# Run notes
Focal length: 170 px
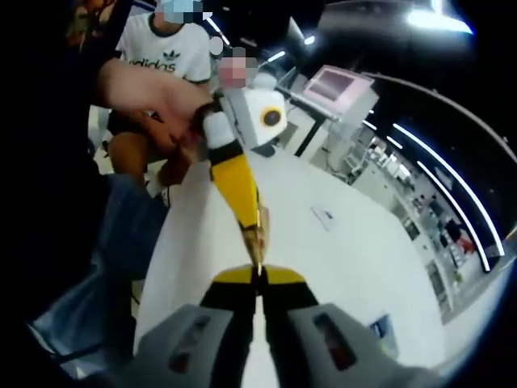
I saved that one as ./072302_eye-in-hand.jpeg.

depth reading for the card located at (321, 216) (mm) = 326
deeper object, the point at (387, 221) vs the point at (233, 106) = point at (387, 221)
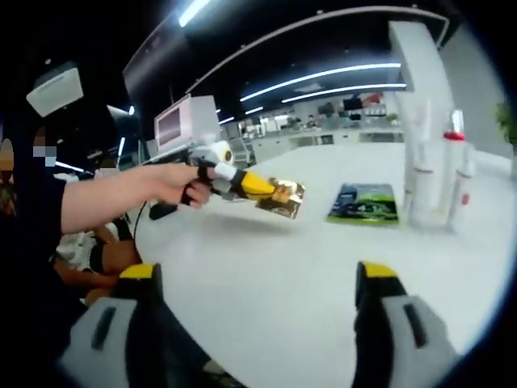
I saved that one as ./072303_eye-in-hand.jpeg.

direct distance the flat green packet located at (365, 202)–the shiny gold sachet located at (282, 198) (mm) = 148
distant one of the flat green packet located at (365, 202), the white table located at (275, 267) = flat green packet
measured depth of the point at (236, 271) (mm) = 188
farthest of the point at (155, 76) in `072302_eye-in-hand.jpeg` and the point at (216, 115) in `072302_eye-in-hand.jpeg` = point at (155, 76) in `072302_eye-in-hand.jpeg`
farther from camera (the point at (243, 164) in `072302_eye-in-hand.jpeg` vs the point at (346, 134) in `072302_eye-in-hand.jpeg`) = point at (346, 134) in `072302_eye-in-hand.jpeg`
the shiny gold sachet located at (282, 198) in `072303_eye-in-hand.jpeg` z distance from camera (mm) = 249
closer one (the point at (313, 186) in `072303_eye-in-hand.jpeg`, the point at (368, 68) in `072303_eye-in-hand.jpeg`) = point at (313, 186) in `072303_eye-in-hand.jpeg`
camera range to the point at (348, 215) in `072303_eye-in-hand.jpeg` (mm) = 232
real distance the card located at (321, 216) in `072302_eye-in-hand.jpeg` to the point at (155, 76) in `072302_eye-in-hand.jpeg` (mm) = 386
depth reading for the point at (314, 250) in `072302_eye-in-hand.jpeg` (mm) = 244
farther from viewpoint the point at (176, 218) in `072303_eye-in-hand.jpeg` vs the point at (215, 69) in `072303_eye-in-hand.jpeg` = point at (215, 69) in `072303_eye-in-hand.jpeg`
